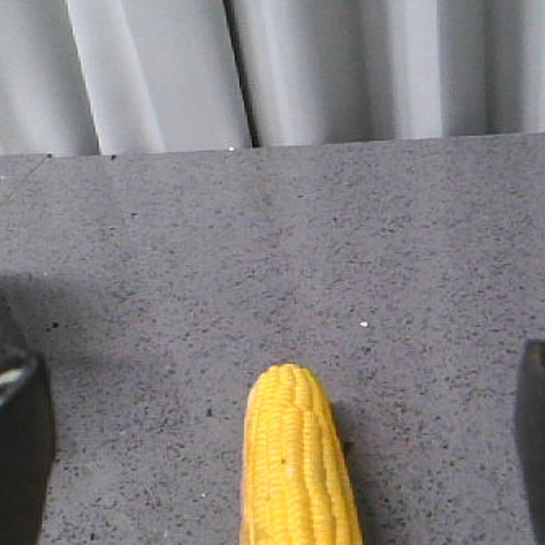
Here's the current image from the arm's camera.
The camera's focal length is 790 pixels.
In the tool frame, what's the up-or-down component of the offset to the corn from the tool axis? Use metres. Down by 0.160 m.
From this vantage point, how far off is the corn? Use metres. 0.304 m.
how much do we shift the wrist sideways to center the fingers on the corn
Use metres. Right by 0.009 m.
